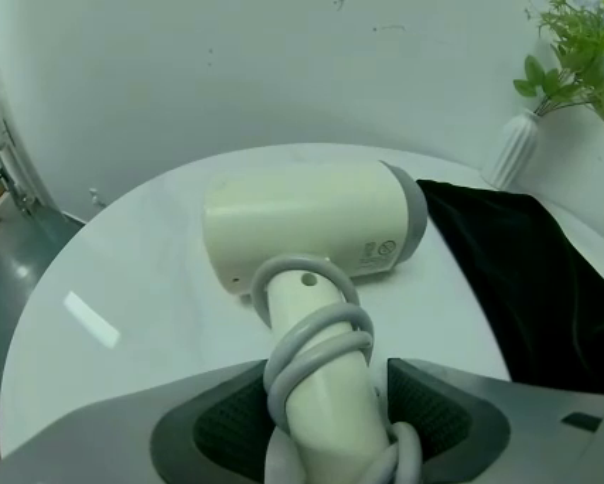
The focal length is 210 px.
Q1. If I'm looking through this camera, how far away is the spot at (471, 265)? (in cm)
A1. 14.7 centimetres

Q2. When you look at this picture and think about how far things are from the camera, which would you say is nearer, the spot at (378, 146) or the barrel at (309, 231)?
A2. the barrel at (309, 231)

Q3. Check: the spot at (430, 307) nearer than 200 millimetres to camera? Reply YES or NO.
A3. YES

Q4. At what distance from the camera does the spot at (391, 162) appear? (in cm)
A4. 29.0 centimetres

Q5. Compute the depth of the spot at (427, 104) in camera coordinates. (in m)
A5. 0.270 metres

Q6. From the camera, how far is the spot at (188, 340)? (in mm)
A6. 122 millimetres

